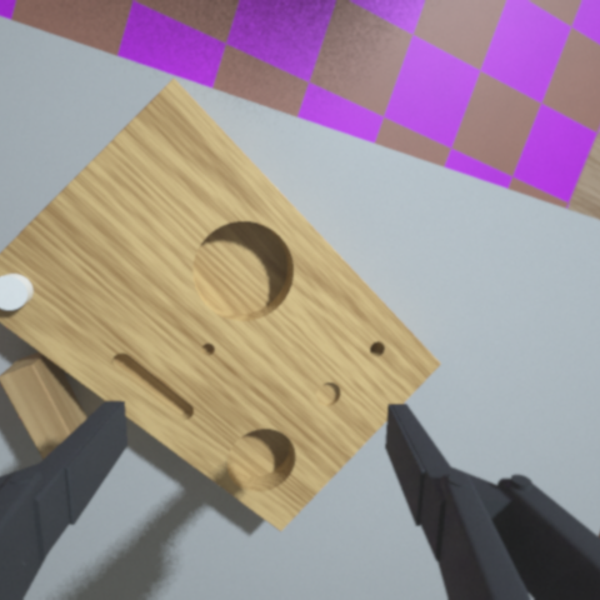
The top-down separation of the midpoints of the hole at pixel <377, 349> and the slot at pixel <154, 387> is 11 centimetres.
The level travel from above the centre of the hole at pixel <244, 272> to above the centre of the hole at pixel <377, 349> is 8 centimetres.
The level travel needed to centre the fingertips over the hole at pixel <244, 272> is 4 centimetres.
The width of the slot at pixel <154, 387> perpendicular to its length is 1 centimetre.
